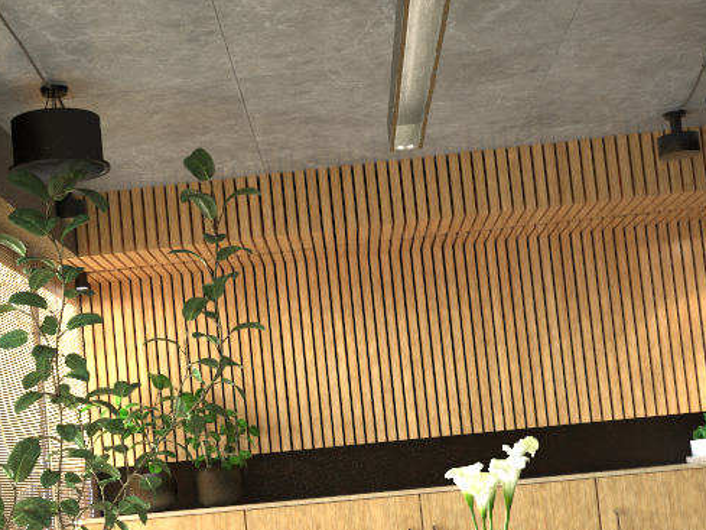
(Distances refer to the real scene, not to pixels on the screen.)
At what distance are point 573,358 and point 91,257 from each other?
366 cm

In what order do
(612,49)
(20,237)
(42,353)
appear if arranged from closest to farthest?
(42,353)
(612,49)
(20,237)

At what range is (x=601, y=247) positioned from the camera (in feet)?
32.2

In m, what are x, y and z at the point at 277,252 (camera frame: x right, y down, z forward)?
(-0.55, -0.09, 9.37)

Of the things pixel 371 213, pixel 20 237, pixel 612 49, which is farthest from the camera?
pixel 371 213

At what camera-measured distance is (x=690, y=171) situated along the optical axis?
875 cm

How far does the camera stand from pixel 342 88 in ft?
23.2

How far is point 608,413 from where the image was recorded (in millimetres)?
9612

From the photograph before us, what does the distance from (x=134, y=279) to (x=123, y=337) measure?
0.45 meters

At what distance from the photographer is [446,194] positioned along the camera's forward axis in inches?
344

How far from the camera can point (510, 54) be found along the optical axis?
22.4 feet

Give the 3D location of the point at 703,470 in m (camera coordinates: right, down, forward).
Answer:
(2.42, 1.42, 8.95)

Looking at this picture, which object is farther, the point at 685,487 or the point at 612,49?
the point at 685,487

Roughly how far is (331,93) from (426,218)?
5.93ft

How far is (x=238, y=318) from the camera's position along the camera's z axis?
974 cm

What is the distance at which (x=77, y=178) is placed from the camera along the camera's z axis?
635 centimetres

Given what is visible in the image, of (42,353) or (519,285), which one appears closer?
(42,353)

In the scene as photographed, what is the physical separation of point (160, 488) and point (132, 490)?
8.6 inches

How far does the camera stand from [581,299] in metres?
9.76

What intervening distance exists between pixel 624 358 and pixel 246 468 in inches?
117

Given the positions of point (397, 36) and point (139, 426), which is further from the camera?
point (139, 426)

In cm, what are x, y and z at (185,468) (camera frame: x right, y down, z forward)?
(-129, 157, 976)

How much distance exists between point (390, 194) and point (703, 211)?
2331 millimetres
